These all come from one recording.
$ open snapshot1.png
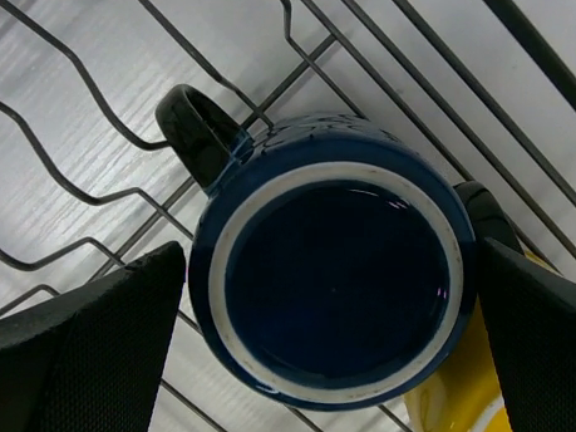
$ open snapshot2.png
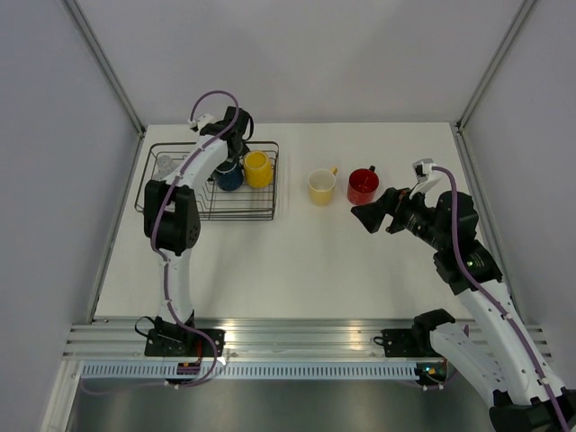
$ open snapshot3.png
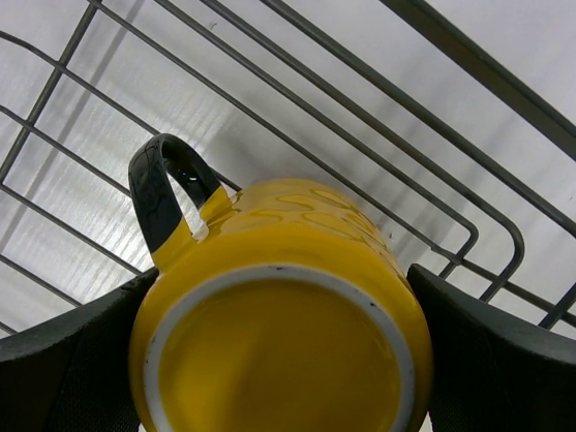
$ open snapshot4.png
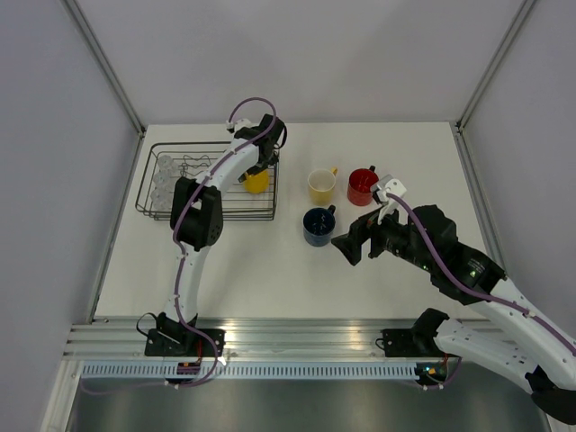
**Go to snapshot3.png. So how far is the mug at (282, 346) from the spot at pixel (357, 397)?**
The mug at (282, 346) and the spot at pixel (357, 397) sit about 0.9 inches from each other.

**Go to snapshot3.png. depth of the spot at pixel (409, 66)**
The spot at pixel (409, 66) has a depth from the camera of 7.4 inches.

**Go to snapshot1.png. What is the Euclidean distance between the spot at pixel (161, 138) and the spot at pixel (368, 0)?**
The distance of the spot at pixel (161, 138) from the spot at pixel (368, 0) is about 4.5 inches.

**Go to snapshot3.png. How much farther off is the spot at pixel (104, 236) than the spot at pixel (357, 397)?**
The spot at pixel (104, 236) sits deeper in the scene than the spot at pixel (357, 397), by 4.1 inches.

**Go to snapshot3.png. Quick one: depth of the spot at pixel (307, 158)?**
The distance from the camera to the spot at pixel (307, 158) is 7.7 inches.

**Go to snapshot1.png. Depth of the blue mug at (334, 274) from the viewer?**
The z-distance from the camera to the blue mug at (334, 274) is 5.3 inches.

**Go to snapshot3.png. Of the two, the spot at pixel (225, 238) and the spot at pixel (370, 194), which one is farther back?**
Comparing how far the spot at pixel (225, 238) and the spot at pixel (370, 194) are from the camera, the farther is the spot at pixel (370, 194).

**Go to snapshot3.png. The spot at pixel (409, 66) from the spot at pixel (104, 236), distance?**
The distance of the spot at pixel (409, 66) from the spot at pixel (104, 236) is about 6.7 inches.

